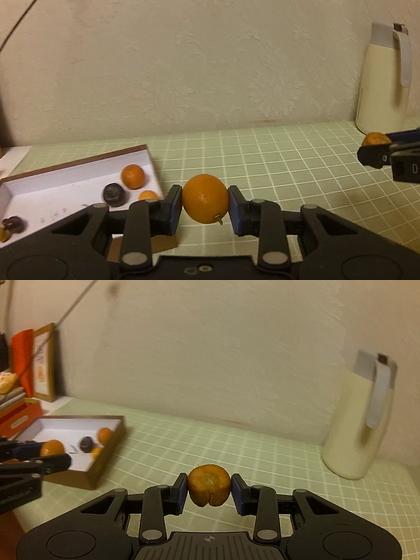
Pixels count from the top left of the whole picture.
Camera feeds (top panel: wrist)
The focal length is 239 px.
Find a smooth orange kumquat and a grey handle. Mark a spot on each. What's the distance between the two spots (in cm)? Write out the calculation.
Smooth orange kumquat: pixel (206, 198), depth: about 13.7 cm
Grey handle: pixel (405, 61), depth: about 33.0 cm
Offset in the image plane: about 43.3 cm
Depth offset = 33.0 - 13.7 = 19.3 cm
Distance = sqrt(offset in the image plane^2 + depth offset^2) = sqrt(43.3^2 + 19.3^2) = 47.4 cm
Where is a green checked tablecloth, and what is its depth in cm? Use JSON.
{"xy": [275, 159], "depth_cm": 43.8}
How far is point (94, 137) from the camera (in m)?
0.589
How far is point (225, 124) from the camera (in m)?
0.583
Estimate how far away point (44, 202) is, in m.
0.352
